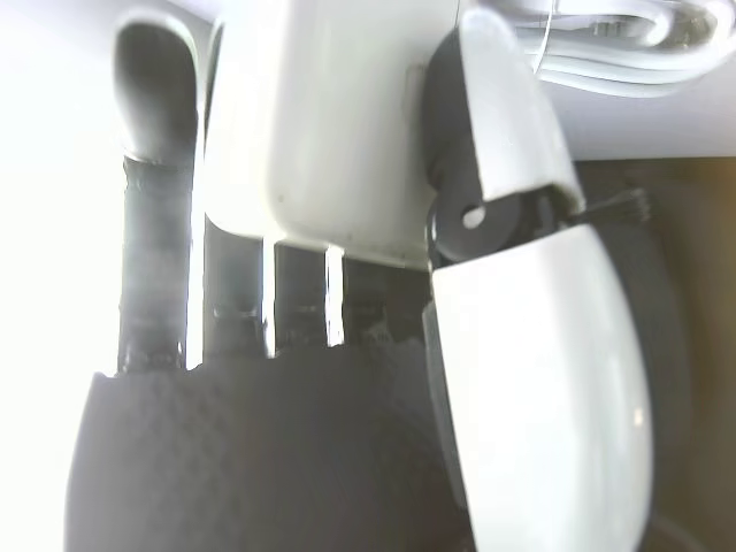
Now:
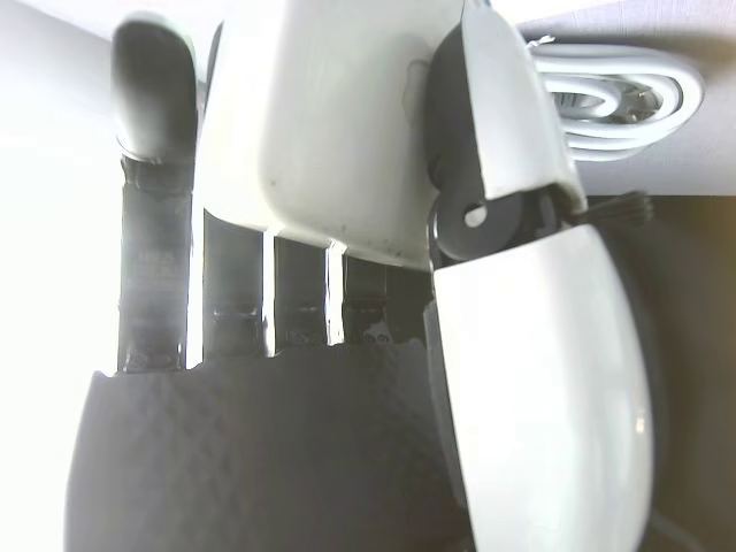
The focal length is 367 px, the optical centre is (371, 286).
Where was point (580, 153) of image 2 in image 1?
[625, 88]
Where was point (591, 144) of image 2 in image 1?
[639, 77]
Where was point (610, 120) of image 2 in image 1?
[659, 48]
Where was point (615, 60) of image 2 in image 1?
out of view
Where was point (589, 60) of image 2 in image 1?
out of view
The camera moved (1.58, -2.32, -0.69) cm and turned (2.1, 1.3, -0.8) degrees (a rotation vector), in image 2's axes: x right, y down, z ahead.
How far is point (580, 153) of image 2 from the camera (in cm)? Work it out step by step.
Same point in image 1: (625, 88)
Lens distortion: too large to triangulate
Estimated depth: about 20.9 cm
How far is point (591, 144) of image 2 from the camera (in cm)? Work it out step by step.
Same point in image 1: (639, 77)
Lens distortion: too large to triangulate
Estimated depth: about 20.2 cm
